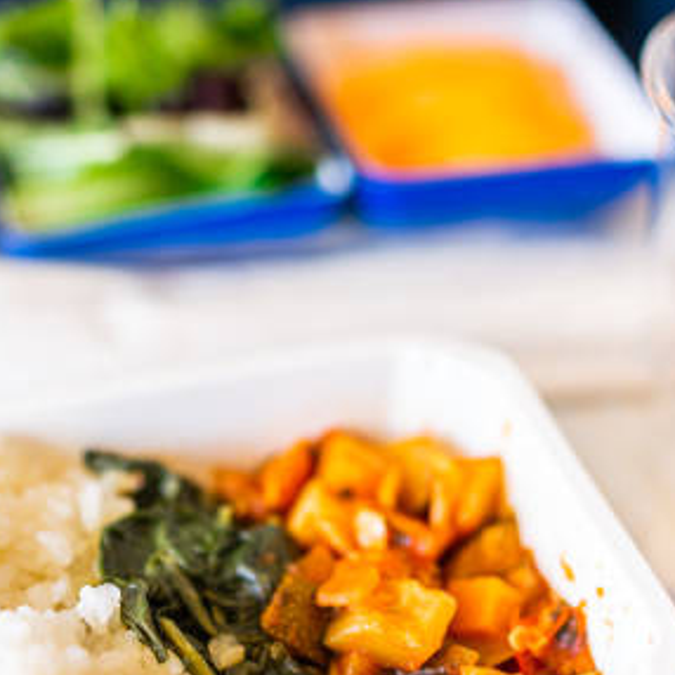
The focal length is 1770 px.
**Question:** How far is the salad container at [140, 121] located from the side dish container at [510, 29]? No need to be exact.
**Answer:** 107 mm.

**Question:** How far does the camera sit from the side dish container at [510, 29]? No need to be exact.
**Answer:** 452 mm.

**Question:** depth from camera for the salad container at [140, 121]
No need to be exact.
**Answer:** 406 mm.

